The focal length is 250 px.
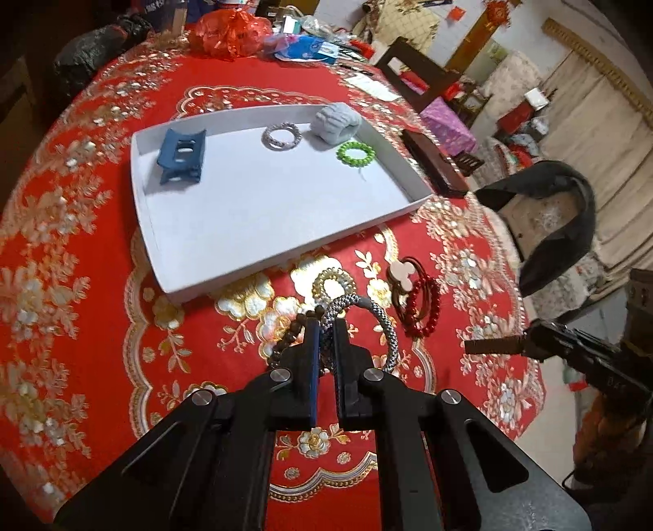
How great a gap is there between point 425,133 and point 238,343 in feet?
1.95

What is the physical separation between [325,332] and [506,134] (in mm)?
3664

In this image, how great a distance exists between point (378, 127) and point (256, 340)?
1.434ft

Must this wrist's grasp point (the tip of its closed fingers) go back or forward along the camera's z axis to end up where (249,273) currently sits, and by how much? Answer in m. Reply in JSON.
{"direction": "forward", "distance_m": 0.074}

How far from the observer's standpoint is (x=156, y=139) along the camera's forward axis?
0.22m

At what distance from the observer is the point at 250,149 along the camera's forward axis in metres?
0.28

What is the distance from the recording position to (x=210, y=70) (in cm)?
36.2

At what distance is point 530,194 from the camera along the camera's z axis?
925mm

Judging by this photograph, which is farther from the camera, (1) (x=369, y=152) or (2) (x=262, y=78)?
(2) (x=262, y=78)

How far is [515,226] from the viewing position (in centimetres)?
105.0

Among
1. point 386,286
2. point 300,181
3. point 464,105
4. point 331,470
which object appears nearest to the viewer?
point 331,470

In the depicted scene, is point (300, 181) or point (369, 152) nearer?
point (300, 181)

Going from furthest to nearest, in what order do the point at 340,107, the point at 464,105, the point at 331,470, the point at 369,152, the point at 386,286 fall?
1. the point at 464,105
2. the point at 369,152
3. the point at 340,107
4. the point at 386,286
5. the point at 331,470

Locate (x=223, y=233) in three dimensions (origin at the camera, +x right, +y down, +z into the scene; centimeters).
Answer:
(-9.1, -3.2, 21.8)

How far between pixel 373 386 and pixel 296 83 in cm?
54.8

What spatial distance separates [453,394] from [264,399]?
0.193 ft

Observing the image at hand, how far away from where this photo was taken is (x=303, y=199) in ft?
0.88

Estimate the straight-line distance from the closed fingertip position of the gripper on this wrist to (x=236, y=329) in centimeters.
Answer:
9.1

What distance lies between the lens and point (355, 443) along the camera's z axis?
174mm

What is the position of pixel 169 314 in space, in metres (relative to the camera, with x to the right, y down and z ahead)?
(-0.123, 0.037, 0.172)

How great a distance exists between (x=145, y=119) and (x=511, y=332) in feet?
2.12

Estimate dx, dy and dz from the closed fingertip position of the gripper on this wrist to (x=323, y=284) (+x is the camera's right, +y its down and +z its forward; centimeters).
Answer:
(0.1, -2.0, 10.3)

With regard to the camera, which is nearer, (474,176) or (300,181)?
(300,181)

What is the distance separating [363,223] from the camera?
0.799 ft

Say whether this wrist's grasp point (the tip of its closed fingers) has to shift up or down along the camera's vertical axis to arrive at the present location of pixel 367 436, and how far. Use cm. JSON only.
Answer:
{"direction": "down", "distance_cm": 11.1}

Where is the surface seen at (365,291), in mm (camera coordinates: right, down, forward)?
(42, 23, 246)

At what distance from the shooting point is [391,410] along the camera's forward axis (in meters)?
0.06
